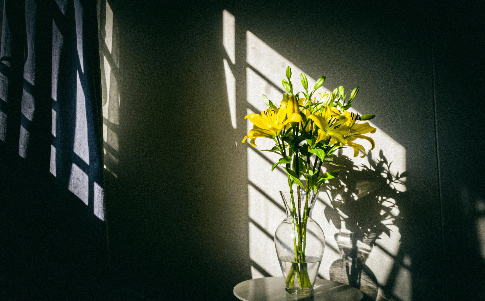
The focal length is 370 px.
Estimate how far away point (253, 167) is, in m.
1.158
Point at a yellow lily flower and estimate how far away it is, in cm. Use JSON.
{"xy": [269, 123], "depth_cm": 91.7}
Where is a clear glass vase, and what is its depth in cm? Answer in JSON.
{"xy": [300, 242], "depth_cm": 89.8}
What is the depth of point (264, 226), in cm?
113.3
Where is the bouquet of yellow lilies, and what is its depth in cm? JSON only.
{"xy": [308, 142], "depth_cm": 88.2}
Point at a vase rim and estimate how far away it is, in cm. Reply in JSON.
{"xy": [298, 190], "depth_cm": 91.0}
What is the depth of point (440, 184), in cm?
102.0
